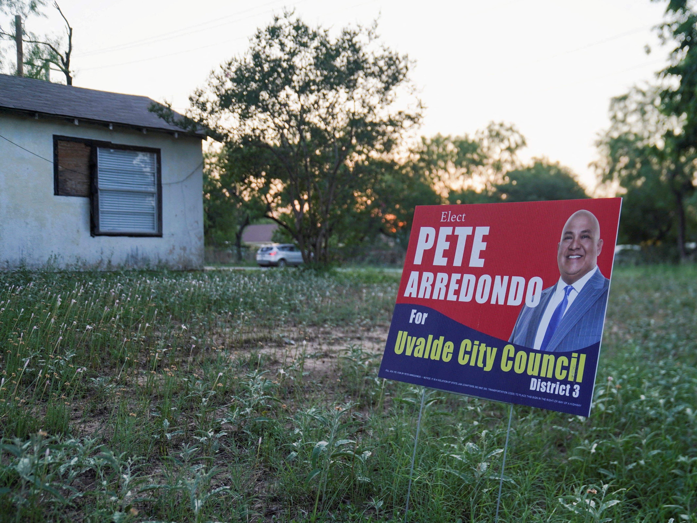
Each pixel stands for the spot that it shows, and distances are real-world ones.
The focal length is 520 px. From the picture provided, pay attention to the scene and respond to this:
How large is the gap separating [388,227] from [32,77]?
3186 cm

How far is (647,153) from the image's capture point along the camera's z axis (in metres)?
12.5

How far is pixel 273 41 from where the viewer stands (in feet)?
41.0

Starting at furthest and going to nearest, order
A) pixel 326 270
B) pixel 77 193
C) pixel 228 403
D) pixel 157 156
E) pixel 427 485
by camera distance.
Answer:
1. pixel 326 270
2. pixel 157 156
3. pixel 77 193
4. pixel 228 403
5. pixel 427 485

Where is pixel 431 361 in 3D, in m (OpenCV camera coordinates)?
(0.49, 0.59, 3.10)

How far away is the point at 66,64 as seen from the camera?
21.9 ft

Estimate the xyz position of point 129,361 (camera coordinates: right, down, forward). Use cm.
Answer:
(-190, 87, 454)

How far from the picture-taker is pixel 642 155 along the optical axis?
15.3 metres

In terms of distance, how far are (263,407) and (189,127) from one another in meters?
7.85

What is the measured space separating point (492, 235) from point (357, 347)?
11.4 ft

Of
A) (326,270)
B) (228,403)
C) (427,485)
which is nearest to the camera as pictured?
(427,485)

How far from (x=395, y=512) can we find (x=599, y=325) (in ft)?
5.20

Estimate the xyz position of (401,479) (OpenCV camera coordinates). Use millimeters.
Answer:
(341, 1404, 3371)

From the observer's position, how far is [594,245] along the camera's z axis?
278cm

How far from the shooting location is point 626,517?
3.96m

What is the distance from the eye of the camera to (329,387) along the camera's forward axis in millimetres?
4957

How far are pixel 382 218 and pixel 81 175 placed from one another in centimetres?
2841

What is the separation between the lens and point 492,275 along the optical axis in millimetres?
3098

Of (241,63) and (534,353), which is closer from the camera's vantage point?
(534,353)

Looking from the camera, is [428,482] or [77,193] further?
[77,193]

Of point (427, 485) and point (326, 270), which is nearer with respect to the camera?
point (427, 485)

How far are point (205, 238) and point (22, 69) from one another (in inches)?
223

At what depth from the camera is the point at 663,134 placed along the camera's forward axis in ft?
38.6
